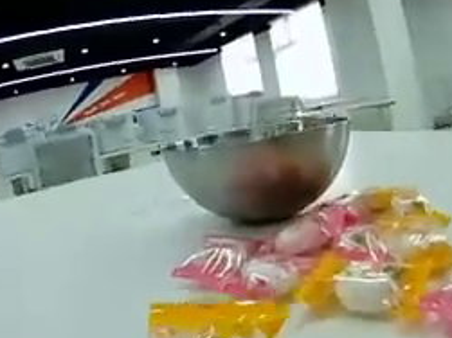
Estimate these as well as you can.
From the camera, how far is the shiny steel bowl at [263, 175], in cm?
approximately 31.3cm

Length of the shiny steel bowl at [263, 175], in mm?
approximately 151mm

